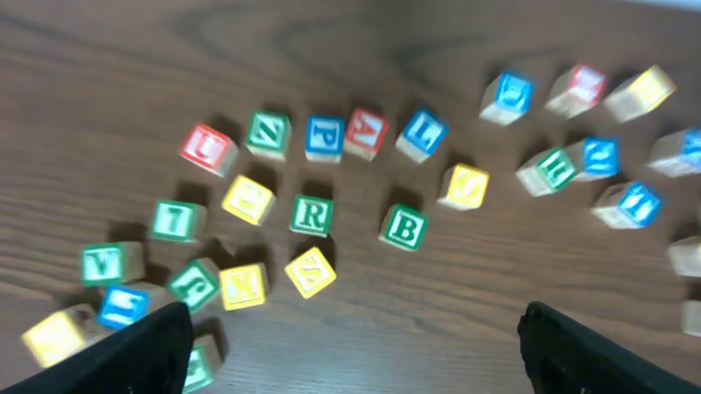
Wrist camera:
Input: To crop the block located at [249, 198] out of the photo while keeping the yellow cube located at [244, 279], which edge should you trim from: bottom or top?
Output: top
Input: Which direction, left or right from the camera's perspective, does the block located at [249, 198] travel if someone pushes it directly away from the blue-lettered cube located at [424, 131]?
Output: left
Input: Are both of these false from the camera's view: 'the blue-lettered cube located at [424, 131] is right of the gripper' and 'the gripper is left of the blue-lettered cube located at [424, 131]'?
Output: no
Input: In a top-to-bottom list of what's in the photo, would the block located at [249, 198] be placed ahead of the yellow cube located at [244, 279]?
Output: yes
